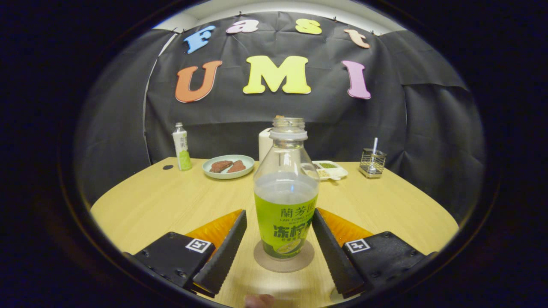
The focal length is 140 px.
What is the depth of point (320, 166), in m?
0.51
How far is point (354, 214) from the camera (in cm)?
24.7
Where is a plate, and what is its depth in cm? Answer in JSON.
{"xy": [248, 161], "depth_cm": 57.6}
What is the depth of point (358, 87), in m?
0.58
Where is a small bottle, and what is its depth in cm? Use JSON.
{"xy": [286, 179], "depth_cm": 10.9}
